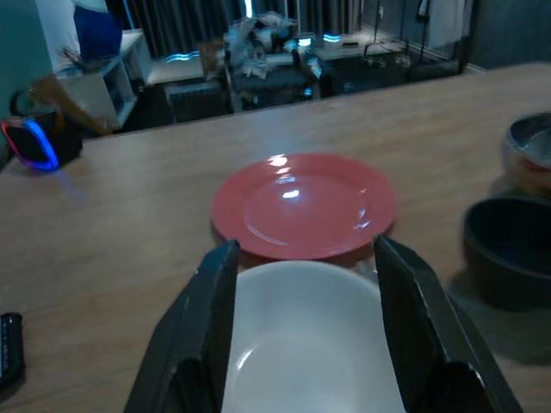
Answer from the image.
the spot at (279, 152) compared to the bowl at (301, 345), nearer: bowl at (301, 345)
